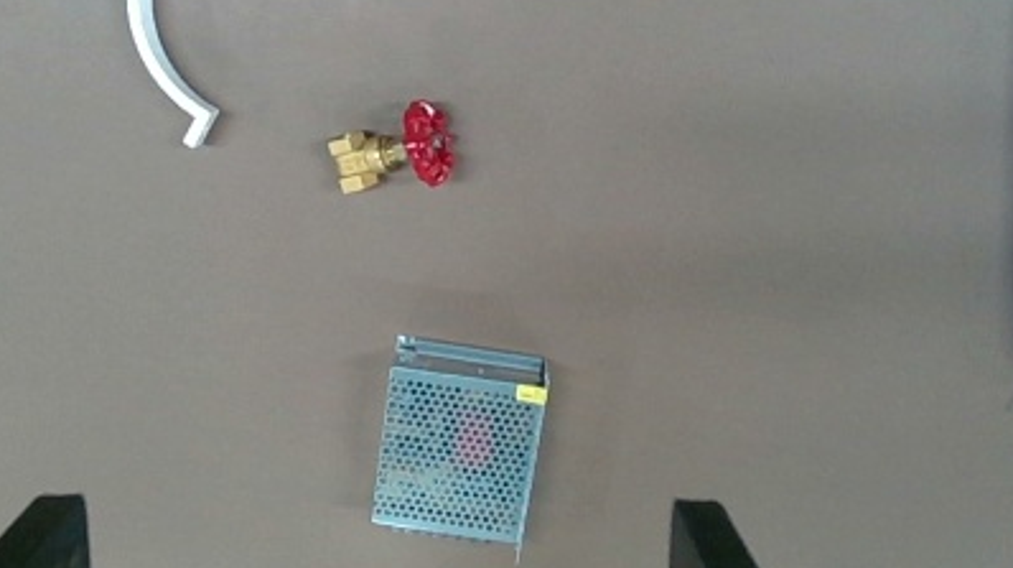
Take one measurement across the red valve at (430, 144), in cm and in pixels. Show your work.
True size ~ 4.8 cm
Edge pixels: (430, 103), (430, 184)
Size in pixels = 184 - 103 = 81 px
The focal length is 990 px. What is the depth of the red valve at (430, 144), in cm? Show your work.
Distance from the camera = focal length * true size / size in pixels = 990 * 4.8 / 81 = 58.7 cm
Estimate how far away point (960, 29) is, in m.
0.595
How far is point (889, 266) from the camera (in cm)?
62.5
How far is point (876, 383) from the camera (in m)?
0.640
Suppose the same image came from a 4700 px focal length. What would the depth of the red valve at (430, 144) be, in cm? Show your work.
Distance from the camera = focal length * true size / size in pixels = 4700 * 4.8 / 81 = 278.5 cm
